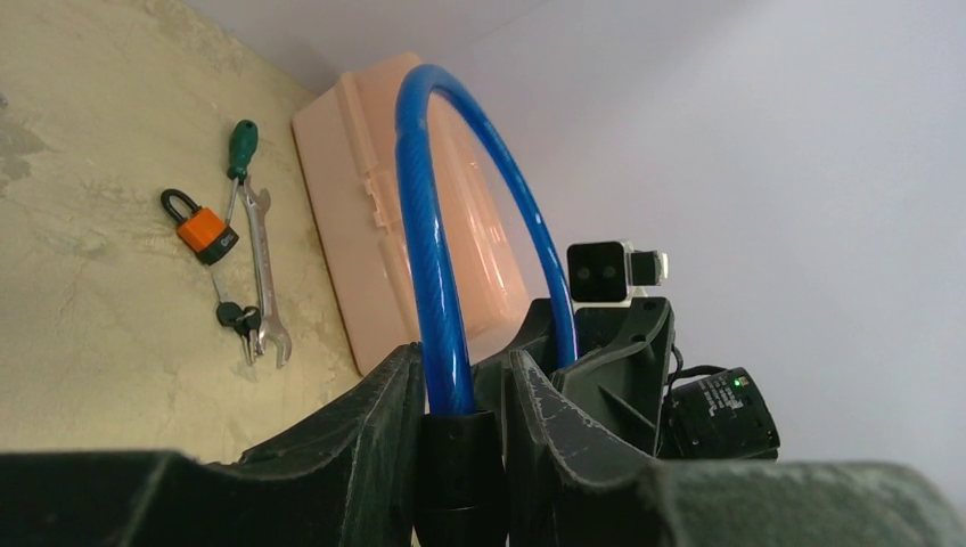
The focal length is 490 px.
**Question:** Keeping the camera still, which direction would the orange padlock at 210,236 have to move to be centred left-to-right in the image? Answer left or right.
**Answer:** right

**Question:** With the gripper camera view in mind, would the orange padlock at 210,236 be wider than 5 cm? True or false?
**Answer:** false

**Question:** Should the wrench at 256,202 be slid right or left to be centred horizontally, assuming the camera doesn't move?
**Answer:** right

